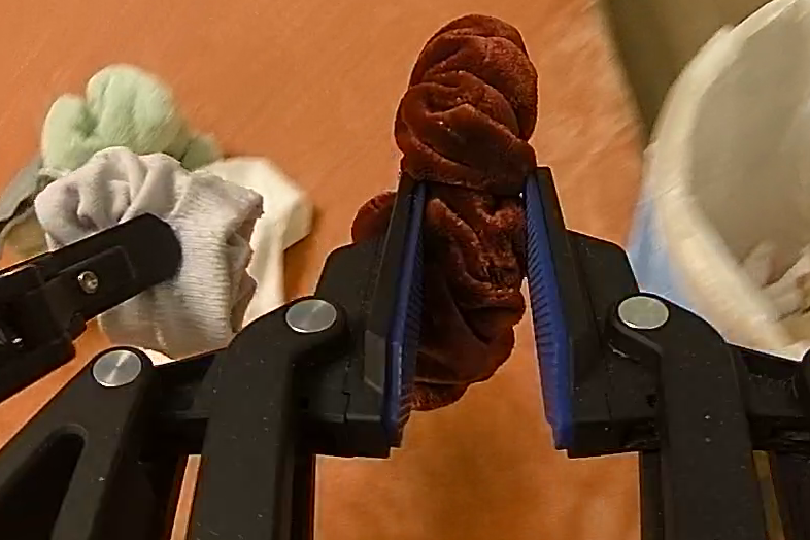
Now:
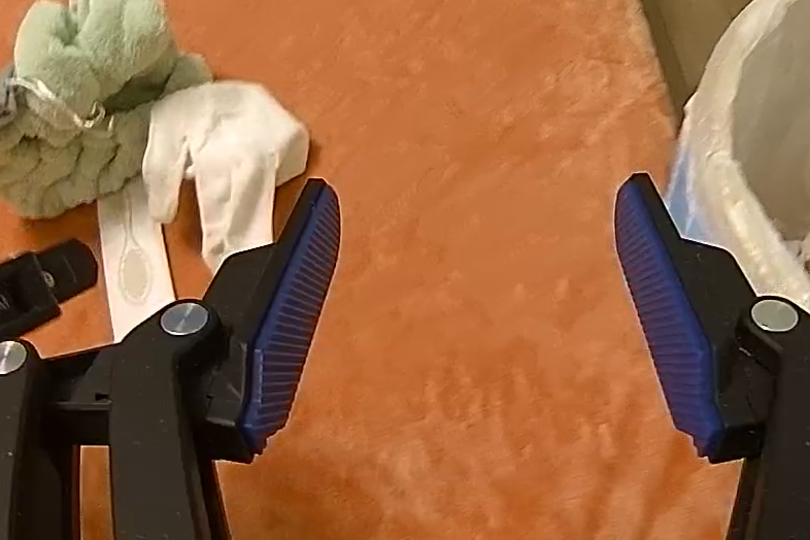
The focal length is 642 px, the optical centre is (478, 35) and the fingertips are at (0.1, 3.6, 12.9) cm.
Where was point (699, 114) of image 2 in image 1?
[657, 156]
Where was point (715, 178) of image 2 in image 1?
[672, 215]
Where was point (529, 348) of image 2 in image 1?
[511, 380]
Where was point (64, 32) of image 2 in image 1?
[84, 125]
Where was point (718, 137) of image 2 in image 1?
[672, 176]
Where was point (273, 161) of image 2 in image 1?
[278, 228]
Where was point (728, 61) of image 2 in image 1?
[682, 103]
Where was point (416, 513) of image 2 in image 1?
[415, 531]
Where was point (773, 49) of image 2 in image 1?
[732, 85]
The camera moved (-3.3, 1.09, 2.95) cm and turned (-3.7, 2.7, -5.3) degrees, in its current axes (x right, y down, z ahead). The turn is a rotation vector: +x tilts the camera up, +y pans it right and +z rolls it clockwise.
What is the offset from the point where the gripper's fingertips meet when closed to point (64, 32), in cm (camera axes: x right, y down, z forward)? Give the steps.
Same point in image 1: (84, 125)
Lens distortion: too large to triangulate
Depth by eye ≈ 28.4 cm
Right of the camera ≈ -21.6 cm
Down from the camera ≈ -0.2 cm
Offset = (right, down, depth) - fingertips = (-21.6, -0.2, 28.4) - (0.1, 3.6, 12.9) = (-21.7, -3.8, 15.5) cm
Between the fingers? no
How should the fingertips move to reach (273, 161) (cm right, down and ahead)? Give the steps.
Same point in image 1: (278, 228)
Lens distortion: too large to triangulate
Depth by eye ≈ 30.2 cm
Right of the camera ≈ -10.1 cm
Down from the camera ≈ 6.2 cm
Offset = (right, down, depth) - fingertips = (-10.1, 6.2, 30.2) - (0.1, 3.6, 12.9) = (-10.2, 2.6, 17.3) cm
Between the fingers? no
